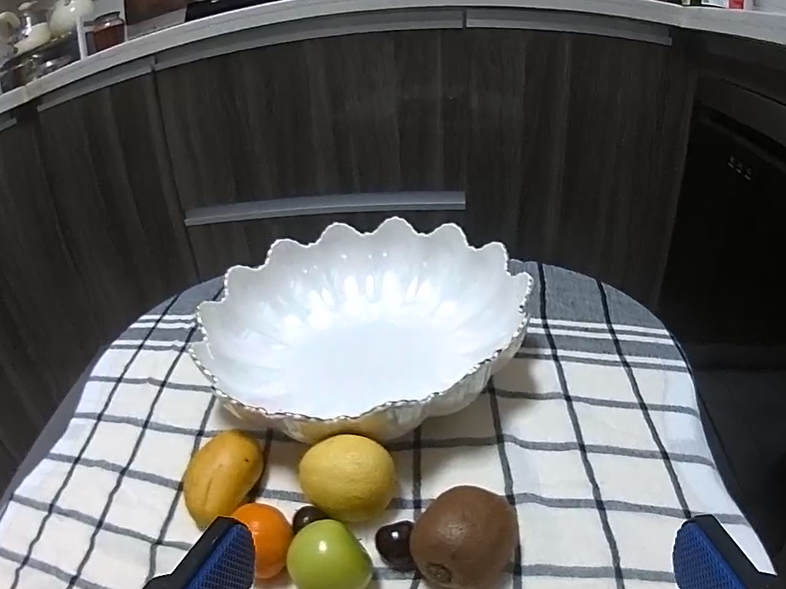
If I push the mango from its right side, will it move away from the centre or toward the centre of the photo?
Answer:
Away from the centre
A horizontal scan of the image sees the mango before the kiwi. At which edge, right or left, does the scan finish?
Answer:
Right
